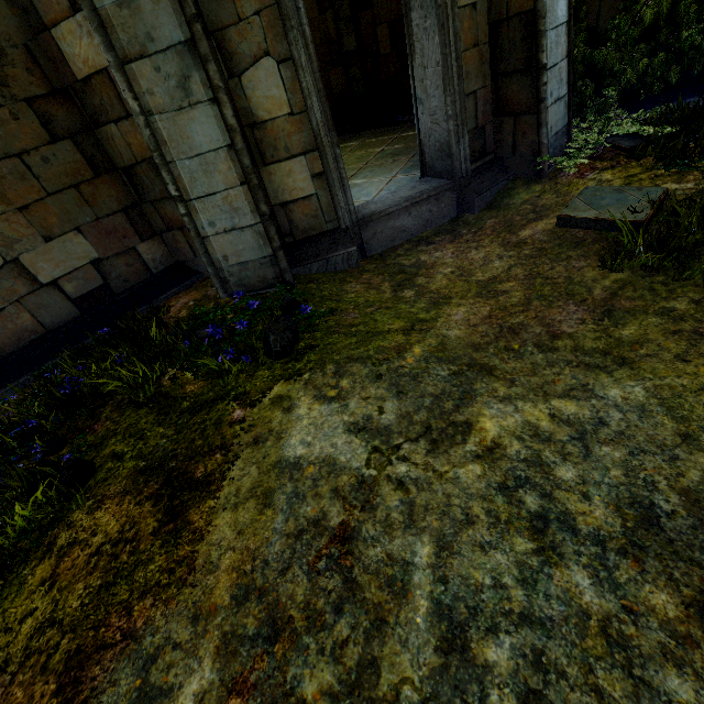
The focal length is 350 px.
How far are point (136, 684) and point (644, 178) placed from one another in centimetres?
632

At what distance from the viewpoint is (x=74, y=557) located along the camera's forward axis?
2270 mm

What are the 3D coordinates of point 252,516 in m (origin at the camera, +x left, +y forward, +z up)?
(0.62, 2.18, -1.02)

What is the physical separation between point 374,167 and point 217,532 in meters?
7.64

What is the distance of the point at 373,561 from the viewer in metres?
1.82

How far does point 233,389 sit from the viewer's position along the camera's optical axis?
3117mm

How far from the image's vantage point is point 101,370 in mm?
3451

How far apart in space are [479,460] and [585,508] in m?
0.56

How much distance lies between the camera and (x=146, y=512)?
7.84 feet

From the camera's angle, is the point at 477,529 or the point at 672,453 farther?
the point at 672,453

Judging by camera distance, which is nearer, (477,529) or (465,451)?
(477,529)

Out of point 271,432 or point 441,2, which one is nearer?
point 271,432

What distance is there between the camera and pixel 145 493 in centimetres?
251

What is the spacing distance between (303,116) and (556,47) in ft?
11.0

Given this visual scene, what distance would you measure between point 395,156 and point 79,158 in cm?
598

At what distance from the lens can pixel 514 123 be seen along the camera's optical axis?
494 centimetres

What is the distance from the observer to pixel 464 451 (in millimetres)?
2201

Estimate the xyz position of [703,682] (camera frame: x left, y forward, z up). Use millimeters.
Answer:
(-1293, 1295, -1216)

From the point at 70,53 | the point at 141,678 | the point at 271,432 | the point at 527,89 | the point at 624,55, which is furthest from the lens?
the point at 624,55

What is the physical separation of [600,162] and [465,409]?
4592mm

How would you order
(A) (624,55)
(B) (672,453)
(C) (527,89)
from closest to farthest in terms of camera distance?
(B) (672,453), (C) (527,89), (A) (624,55)

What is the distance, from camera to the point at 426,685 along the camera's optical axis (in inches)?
56.5

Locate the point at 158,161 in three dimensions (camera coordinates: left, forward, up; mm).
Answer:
(1998, 3643, 1975)
